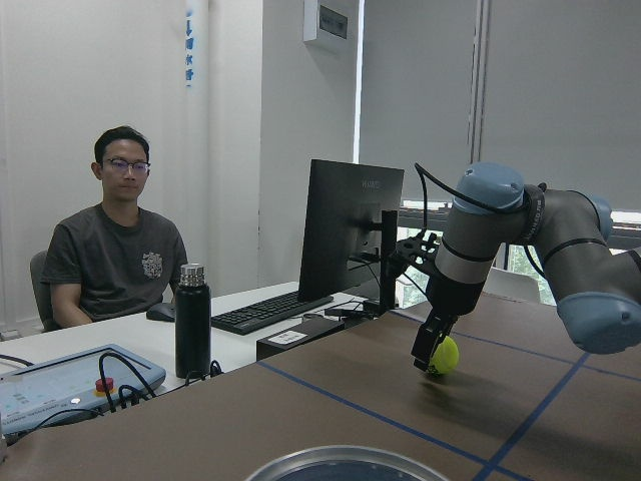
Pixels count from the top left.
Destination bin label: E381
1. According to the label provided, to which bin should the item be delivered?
Bin E381
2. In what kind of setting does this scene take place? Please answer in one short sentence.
The scene takes place in an office or laboratory with desks and a robot arm.
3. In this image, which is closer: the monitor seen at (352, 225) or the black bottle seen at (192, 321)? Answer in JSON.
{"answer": "black bottle"}
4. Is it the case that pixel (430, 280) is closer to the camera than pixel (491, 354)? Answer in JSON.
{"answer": true}
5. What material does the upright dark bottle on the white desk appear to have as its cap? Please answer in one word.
Metal
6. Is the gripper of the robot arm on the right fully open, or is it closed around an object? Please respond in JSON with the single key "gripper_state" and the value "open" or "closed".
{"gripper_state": "closed"}
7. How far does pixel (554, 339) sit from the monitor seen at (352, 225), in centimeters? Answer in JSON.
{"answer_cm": 50.9}
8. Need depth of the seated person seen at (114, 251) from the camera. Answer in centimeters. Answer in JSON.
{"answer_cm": 159.3}
